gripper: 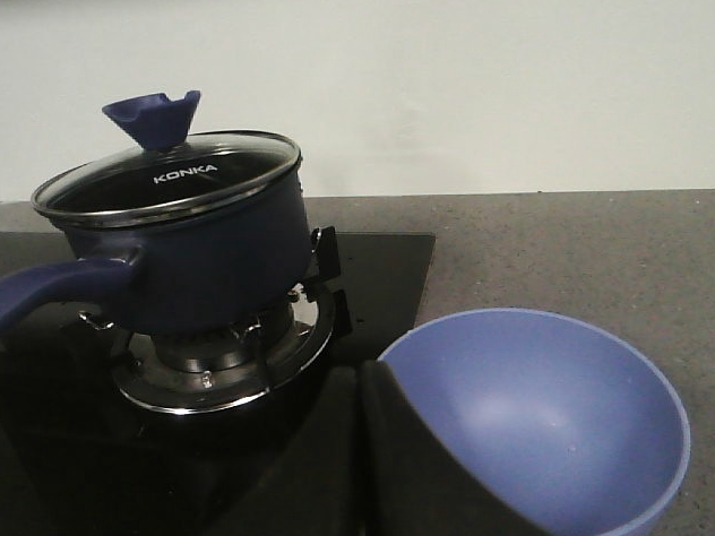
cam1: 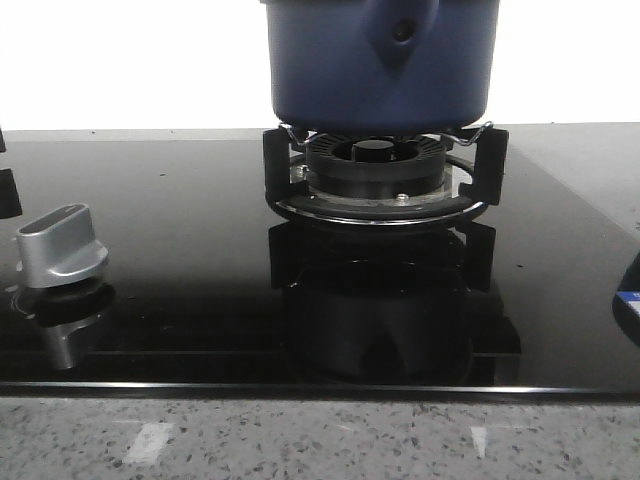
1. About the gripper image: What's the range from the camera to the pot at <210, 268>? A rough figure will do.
0.34m.
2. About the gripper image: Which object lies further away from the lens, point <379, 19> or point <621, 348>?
Point <379, 19>.
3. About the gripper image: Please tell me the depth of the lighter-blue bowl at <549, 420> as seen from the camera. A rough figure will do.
0.33m.
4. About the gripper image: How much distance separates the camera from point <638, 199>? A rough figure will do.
0.57m.
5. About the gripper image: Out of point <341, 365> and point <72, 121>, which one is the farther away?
Point <72, 121>.
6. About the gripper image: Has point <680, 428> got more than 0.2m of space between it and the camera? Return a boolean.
True
